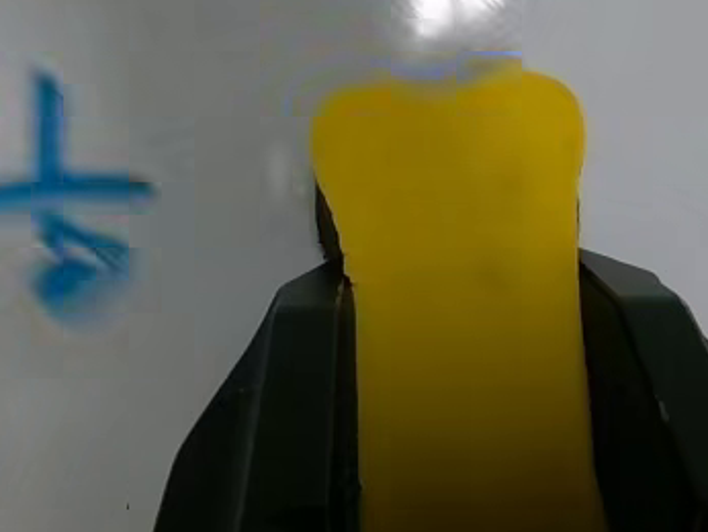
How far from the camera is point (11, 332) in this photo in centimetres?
11.5

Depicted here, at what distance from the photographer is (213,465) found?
6.6 cm

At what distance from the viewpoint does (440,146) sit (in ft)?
0.283

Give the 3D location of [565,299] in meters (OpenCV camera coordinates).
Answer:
(0.022, 0.003, 0.082)

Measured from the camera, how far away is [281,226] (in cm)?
11.2

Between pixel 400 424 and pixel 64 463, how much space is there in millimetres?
60

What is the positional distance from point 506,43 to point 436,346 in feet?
0.161

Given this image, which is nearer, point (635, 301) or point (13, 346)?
point (635, 301)

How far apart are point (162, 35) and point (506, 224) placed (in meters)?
0.056

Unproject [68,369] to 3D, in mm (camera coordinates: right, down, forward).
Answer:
(-40, 14, 115)

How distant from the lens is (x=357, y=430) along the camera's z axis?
7.8cm

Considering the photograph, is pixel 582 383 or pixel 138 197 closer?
pixel 582 383

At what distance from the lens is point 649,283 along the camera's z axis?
0.083 meters

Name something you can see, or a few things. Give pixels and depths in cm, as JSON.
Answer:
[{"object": "yellow eraser", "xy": [457, 340], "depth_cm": 8.1}]

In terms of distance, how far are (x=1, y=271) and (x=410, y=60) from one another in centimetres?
6.4

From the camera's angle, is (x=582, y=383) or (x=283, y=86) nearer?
(x=582, y=383)

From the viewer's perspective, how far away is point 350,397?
7.6cm

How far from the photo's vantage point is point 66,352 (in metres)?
0.115
